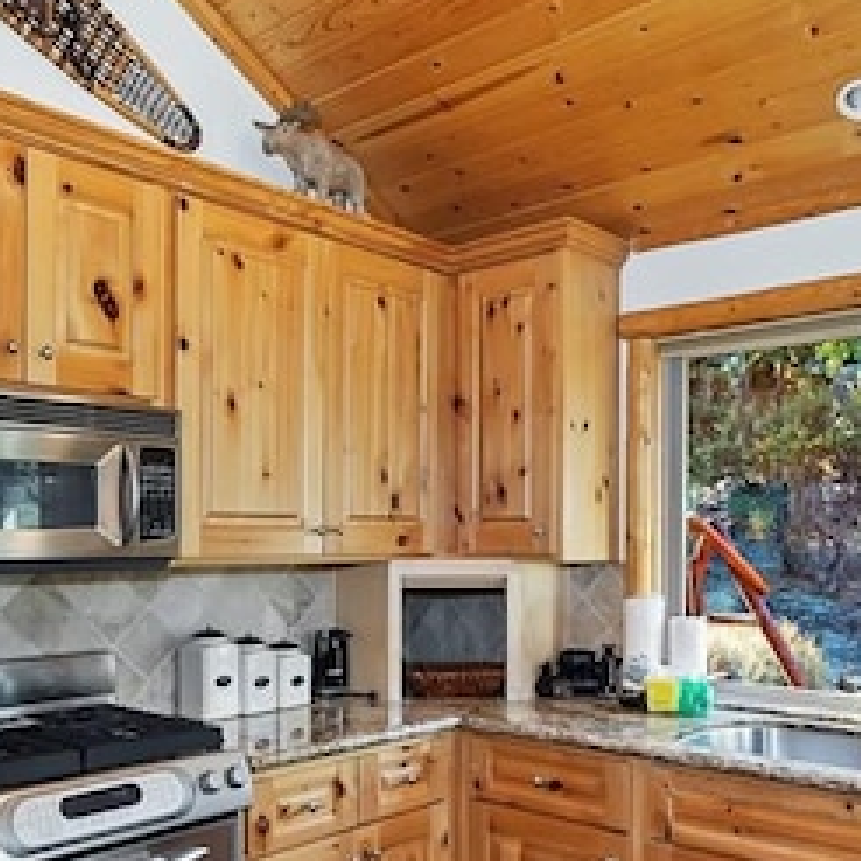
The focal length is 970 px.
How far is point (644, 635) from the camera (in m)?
3.268
